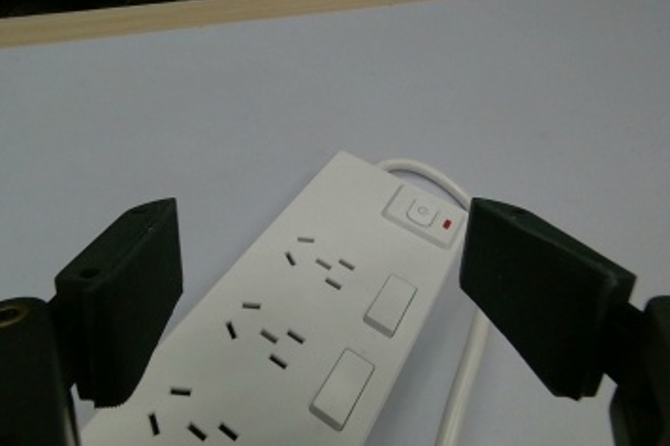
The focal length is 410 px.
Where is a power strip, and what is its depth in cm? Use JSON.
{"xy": [273, 369], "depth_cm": 16.3}
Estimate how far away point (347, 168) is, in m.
0.239
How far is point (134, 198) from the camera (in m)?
0.245
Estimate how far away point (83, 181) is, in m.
0.250
